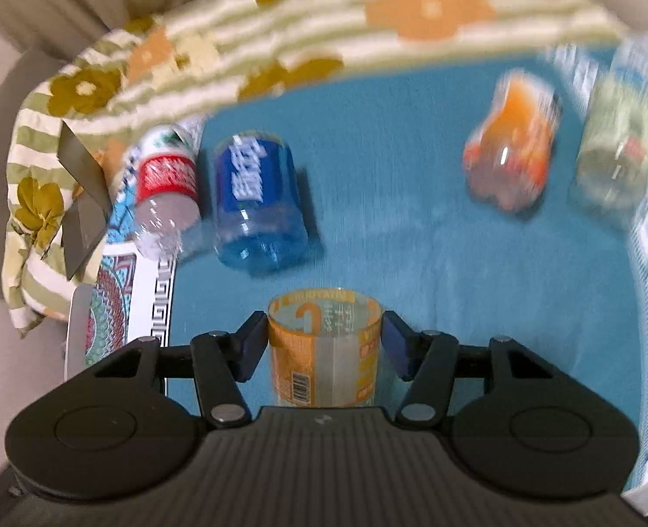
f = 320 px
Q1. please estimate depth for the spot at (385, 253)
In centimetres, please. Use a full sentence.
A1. From the lens, the spot at (385, 253) is about 22.8cm away.

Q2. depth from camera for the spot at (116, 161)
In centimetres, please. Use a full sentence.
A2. Measured from the camera, the spot at (116, 161) is 71.1cm away.

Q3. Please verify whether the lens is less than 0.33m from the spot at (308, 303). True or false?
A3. true

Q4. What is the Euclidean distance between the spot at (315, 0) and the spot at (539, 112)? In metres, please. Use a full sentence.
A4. The straight-line distance between the spot at (315, 0) and the spot at (539, 112) is 0.750m.

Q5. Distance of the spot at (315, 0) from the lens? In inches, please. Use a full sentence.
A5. The camera sees the spot at (315, 0) at a depth of 24.5in.

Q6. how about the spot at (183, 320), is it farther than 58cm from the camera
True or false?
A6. false

